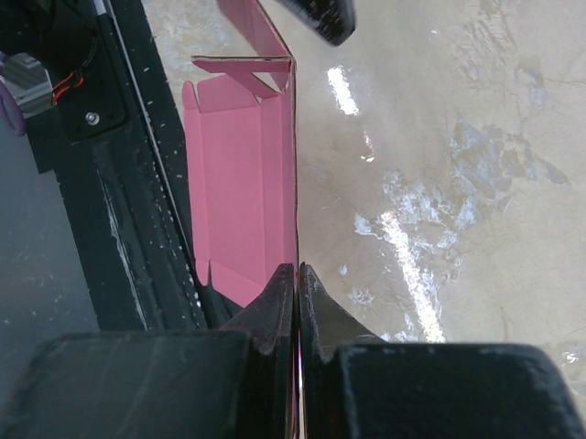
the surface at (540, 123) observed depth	344 millimeters.
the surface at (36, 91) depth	400 millimeters.
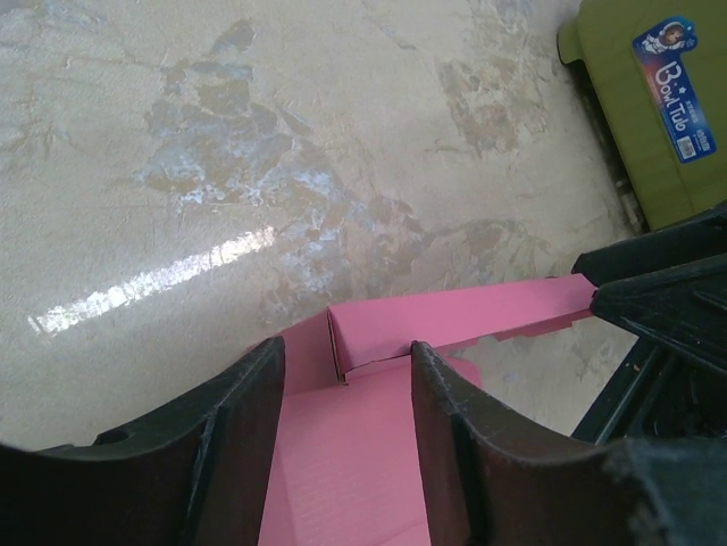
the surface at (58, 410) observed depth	161 millimeters.
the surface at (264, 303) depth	216 millimeters.
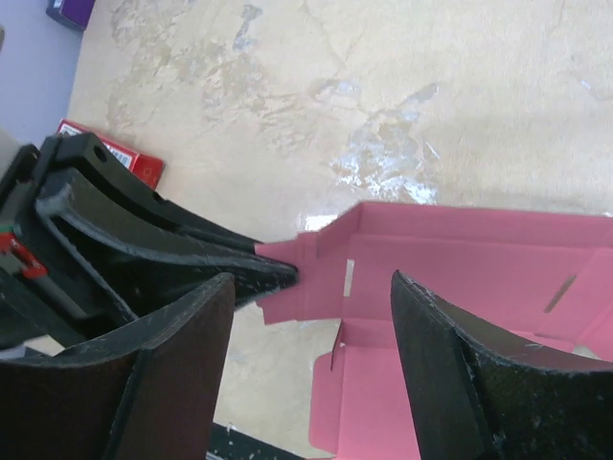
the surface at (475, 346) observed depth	76 millimeters.
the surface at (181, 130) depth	463 millimeters.
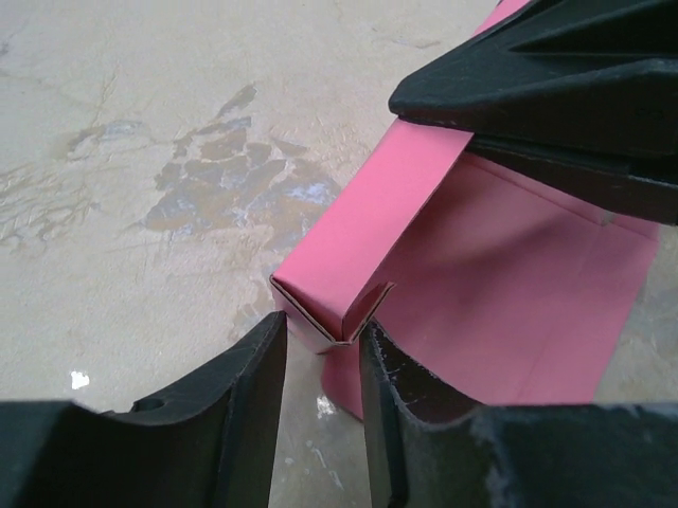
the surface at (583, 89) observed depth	84 millimeters.
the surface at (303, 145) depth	240 millimeters.
